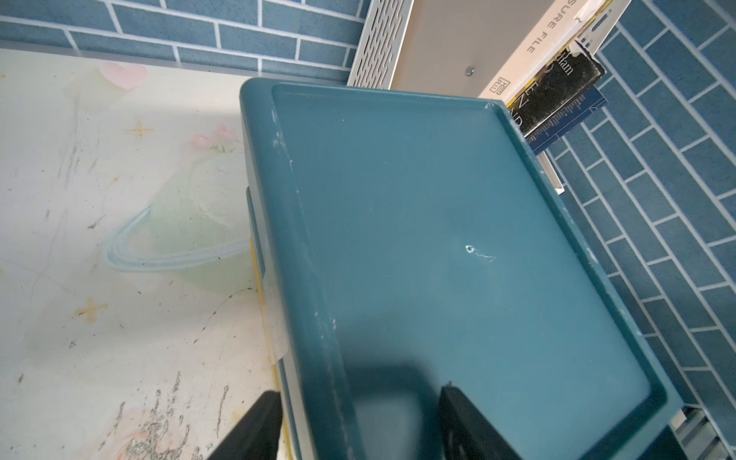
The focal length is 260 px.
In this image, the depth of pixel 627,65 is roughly 0.505 meters.
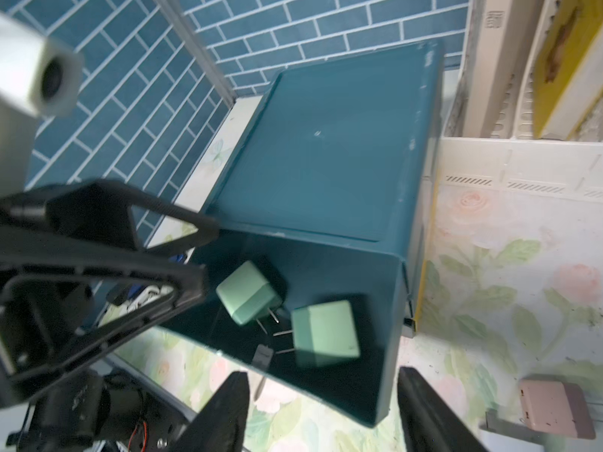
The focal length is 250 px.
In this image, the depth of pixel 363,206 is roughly 0.173 meters.
